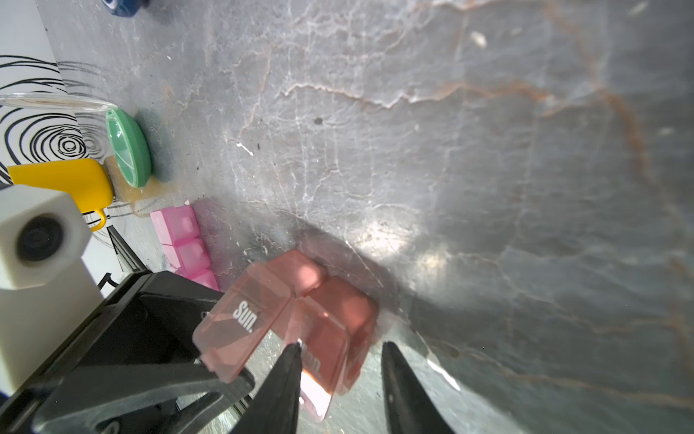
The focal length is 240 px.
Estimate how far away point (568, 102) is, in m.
0.052
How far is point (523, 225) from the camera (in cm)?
6.3
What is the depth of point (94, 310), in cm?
14.0
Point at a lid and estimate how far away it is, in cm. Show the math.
Pixel: (227, 336)
Endpoints: (217, 302), (262, 338)
Apparent size = sqrt((262 - 217)^2 + (338 - 302)^2) = 58 px
Actual size: about 2.5 cm
Depth = focal length * actual size / apparent size = 240 * 2.5 / 58 = 10.3 cm
